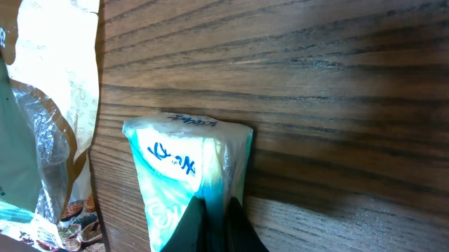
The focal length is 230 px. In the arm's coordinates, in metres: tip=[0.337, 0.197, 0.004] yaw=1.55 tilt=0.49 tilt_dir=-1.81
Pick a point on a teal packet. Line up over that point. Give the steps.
Teal packet: at (175, 168)
Spot straight below the gripper: (222, 208)
Gap right in the image ≈ -0.017 m
Gap up in the image ≈ 0.018 m
Image right, in the arm's axes = (cos(yaw), sin(yaw)) = (cos(1.55), sin(1.55)) = (0.021, 1.000)
Image up, in the arm's axes = (-sin(yaw), cos(yaw)) = (-1.000, 0.021)
Move = gap right × image right + gap up × image up = -0.017 × (0.021, 1.000) + 0.018 × (-1.000, 0.021) = (-0.018, -0.017) m
Target = tip + move = (0.337, 0.197) + (-0.018, -0.017) = (0.319, 0.180) m
Length of the move = √((-0.018)² + (-0.017)²) = 0.025 m
Lined up to begin with (within 0.02 m)? 0.025 ≥ 0.02, so no
